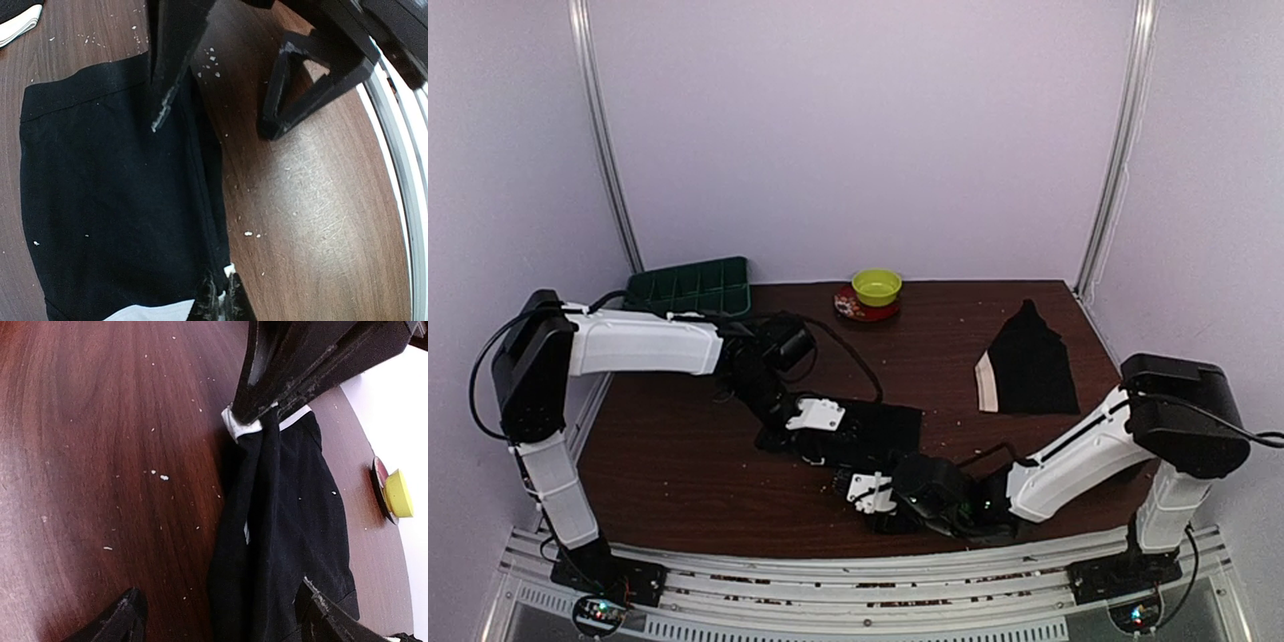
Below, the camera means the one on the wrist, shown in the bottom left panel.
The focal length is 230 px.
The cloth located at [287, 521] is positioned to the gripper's right.
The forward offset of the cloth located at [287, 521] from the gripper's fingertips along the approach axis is 0.079 metres.
